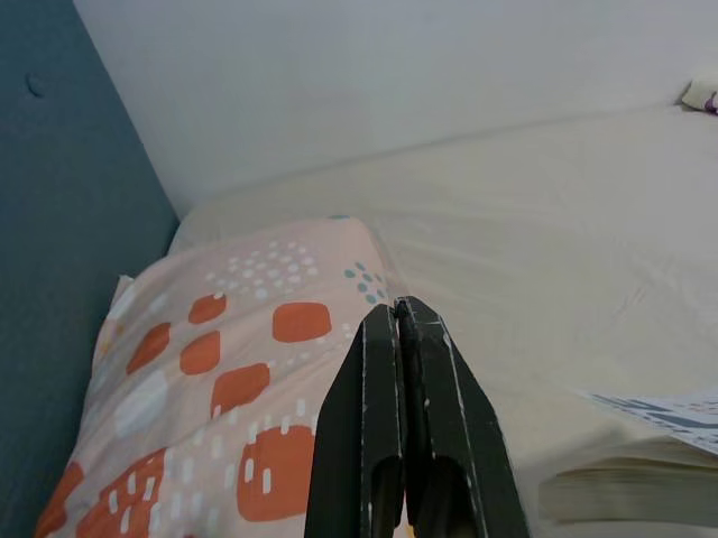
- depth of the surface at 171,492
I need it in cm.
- 33.2cm
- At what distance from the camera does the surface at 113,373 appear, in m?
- 0.467m
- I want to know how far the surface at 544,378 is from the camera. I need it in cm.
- 49.4cm
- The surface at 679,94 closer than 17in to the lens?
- nope
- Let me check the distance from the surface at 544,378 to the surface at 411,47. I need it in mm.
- 608mm
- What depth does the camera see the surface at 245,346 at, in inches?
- 17.2in
